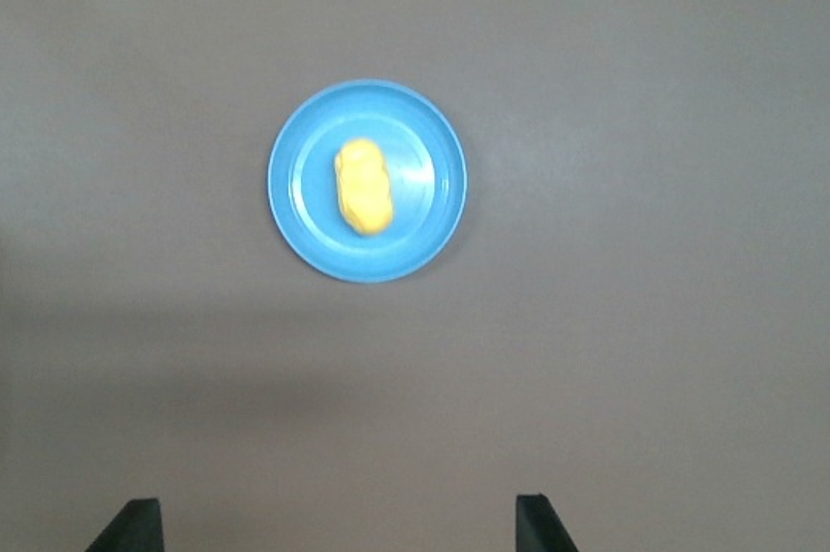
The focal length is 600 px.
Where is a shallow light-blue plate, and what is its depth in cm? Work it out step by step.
Location: (387, 113)
Endpoints: (367, 81), (367, 281)
Apparent span = 281 - 81 = 200 px
Real span ≈ 19.8 cm
Depth = focal length × real span / apparent span = 600 × 19.8 / 200 = 59.4 cm
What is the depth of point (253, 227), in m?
0.625
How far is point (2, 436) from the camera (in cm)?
65.3
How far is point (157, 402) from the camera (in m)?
0.646
